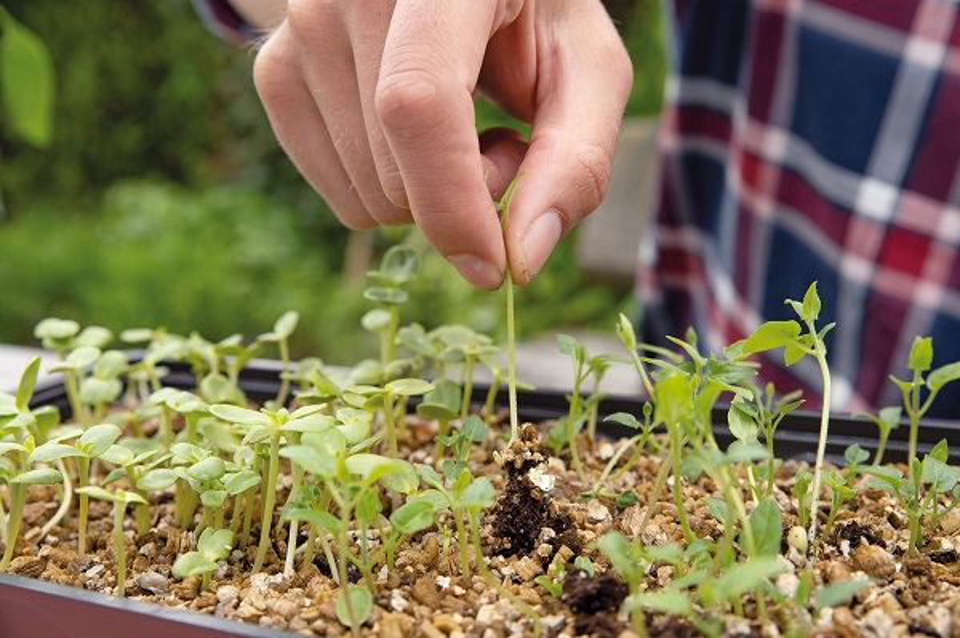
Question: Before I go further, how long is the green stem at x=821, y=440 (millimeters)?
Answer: 54 mm

